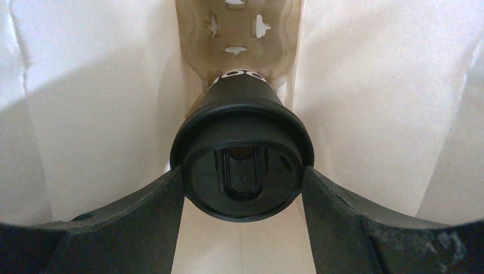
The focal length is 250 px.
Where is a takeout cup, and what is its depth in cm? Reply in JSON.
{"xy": [242, 137], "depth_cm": 12.4}
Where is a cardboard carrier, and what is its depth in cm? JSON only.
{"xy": [240, 34], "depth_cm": 22.5}
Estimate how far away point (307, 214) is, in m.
0.130
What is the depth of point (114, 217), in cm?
7.2
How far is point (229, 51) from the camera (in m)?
0.232
